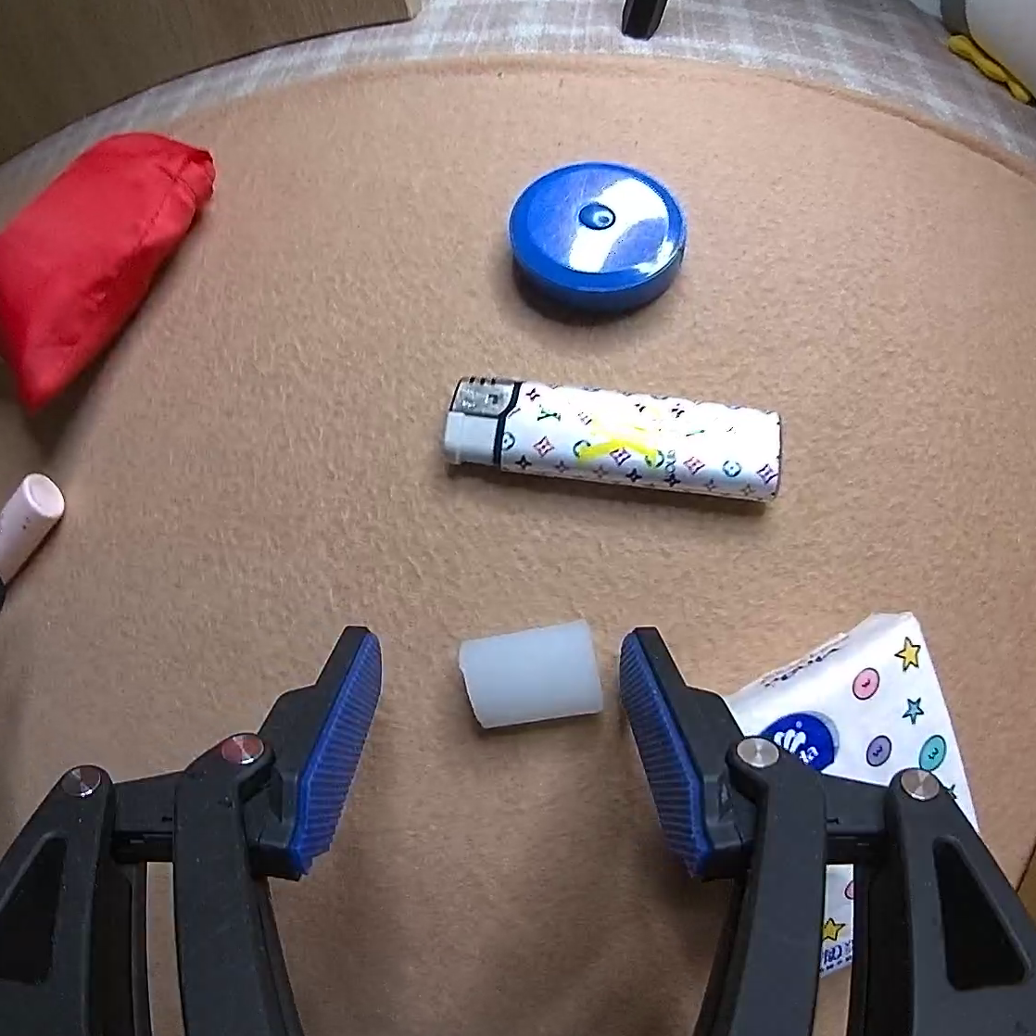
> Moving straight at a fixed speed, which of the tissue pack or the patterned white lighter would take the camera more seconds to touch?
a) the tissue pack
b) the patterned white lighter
b
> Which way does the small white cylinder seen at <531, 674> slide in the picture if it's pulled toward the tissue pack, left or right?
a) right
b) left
a
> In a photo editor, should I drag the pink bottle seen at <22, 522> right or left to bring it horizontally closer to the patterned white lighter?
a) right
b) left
a
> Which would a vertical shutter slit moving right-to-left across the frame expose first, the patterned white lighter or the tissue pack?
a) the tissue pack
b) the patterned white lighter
a
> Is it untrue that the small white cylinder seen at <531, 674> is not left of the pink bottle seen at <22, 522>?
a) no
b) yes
a
